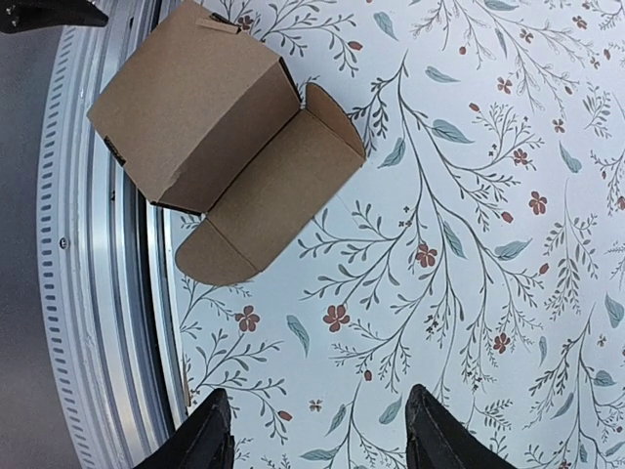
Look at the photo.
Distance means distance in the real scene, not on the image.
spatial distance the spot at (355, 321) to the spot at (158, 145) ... 16.9 centimetres
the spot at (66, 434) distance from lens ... 25.1 centimetres
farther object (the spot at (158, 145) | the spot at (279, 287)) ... the spot at (279, 287)
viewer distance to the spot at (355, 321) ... 22.0 centimetres
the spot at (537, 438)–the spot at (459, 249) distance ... 18.2 centimetres
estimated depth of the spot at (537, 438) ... 19.7 centimetres
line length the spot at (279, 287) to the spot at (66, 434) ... 31.4 centimetres
